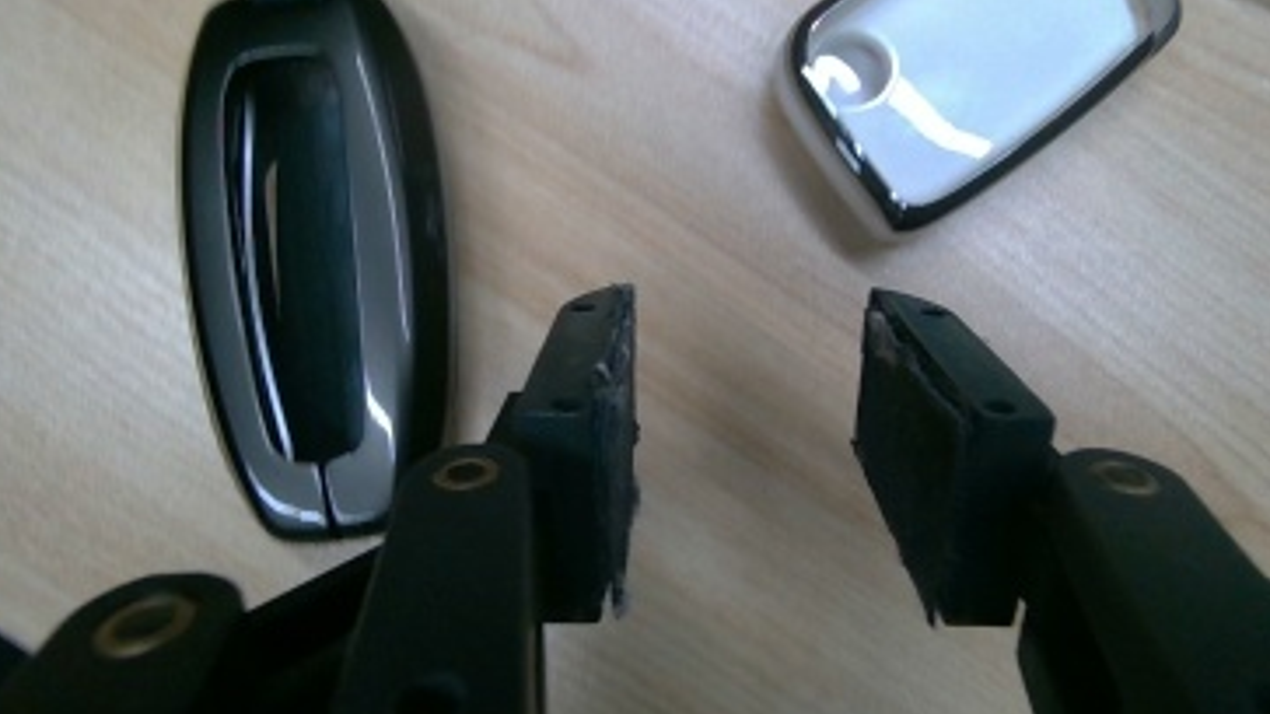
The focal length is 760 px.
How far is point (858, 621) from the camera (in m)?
0.129
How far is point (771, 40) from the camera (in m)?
0.136
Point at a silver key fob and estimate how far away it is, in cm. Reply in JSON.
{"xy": [984, 33], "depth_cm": 12.4}
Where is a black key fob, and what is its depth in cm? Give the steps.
Pixel: (316, 215)
Edges: (187, 231), (441, 208)
Apparent size = √((441 - 187)² + (231 - 208)²) = 255 px
True size ≈ 3.9 cm
Depth = focal length × true size / apparent size = 760 × 3.9 / 255 = 11.6 cm
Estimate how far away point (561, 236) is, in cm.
13.3
